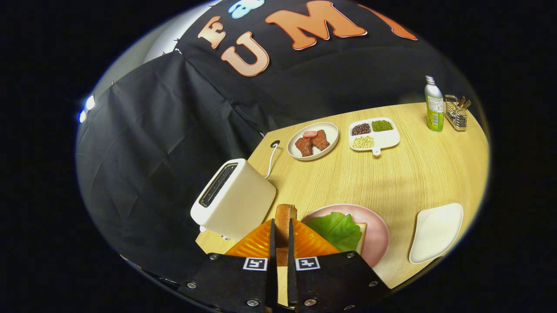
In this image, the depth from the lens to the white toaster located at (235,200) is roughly 30.5 cm.
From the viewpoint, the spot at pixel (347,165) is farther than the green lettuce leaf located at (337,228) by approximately 14.1 cm.
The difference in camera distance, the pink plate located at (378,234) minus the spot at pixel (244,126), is -92.8 cm.
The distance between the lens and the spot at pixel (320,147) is 46.1 cm.
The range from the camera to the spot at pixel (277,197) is 42.4 cm.
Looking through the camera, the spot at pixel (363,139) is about 37.8 cm away.
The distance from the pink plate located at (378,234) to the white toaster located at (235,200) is 31.3 cm.
